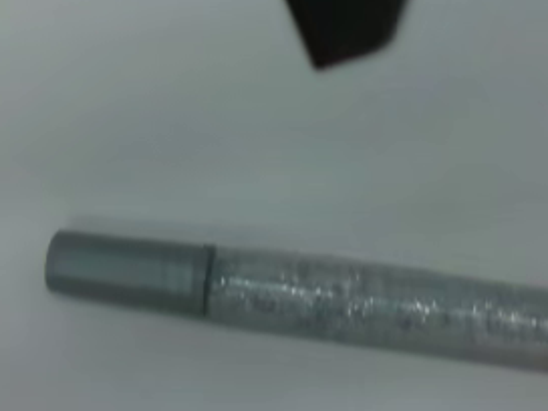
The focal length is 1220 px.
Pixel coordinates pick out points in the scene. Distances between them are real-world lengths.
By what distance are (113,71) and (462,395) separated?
100 millimetres

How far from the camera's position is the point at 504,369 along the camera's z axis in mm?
239

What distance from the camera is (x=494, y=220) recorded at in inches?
9.80

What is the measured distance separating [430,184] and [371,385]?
4.4cm

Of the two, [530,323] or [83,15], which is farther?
[83,15]

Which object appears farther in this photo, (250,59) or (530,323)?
(250,59)

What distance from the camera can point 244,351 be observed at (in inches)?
9.54

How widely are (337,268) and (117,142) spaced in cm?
5.6

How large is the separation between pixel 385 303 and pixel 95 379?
59 mm

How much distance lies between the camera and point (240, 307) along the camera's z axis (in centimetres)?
23.7

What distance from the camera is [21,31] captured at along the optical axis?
0.877ft

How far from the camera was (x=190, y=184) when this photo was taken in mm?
254

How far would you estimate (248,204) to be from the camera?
0.252m

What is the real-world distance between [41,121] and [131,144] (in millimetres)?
20

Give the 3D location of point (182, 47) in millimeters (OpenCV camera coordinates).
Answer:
(-20, -34, 264)

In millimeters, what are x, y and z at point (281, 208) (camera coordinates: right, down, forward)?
(1, 1, 252)

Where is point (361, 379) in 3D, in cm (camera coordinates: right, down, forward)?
(1.7, 3.4, 24.0)

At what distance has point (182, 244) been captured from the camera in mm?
242

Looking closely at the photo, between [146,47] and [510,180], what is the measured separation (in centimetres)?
8.3

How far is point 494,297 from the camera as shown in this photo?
234mm
